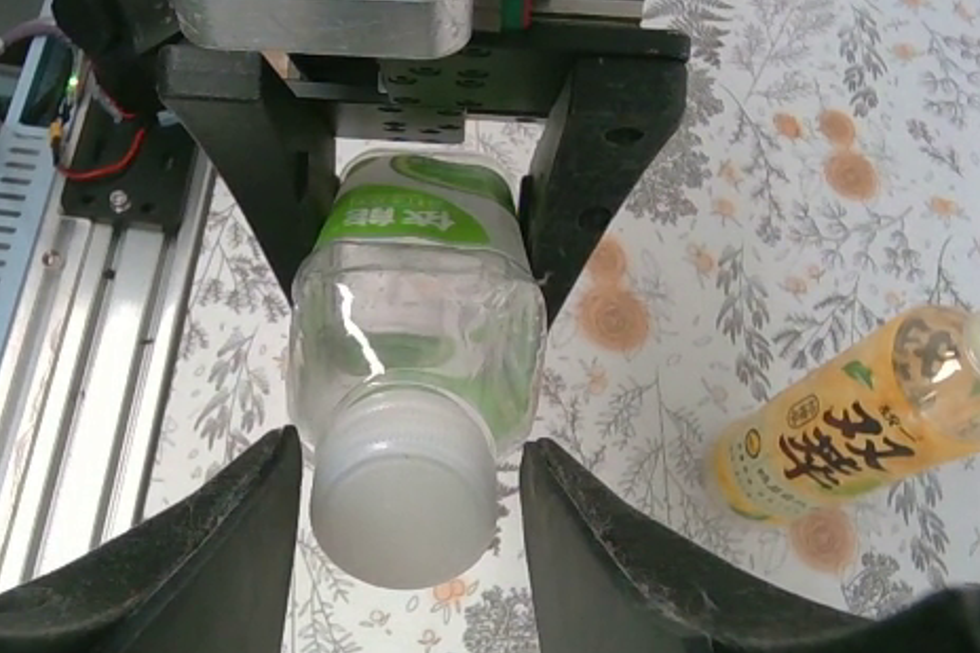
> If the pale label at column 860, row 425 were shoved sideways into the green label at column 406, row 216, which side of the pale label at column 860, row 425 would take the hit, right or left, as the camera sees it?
left
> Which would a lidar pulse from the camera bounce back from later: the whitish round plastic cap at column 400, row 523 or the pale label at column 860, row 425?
the pale label
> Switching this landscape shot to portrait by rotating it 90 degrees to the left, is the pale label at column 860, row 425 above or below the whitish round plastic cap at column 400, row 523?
above
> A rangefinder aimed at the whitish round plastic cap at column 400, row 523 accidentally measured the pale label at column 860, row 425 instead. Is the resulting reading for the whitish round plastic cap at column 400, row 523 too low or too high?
too high
